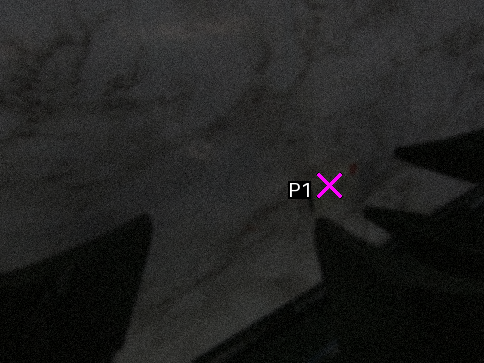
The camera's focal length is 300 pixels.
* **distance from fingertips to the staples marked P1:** 10.8 cm
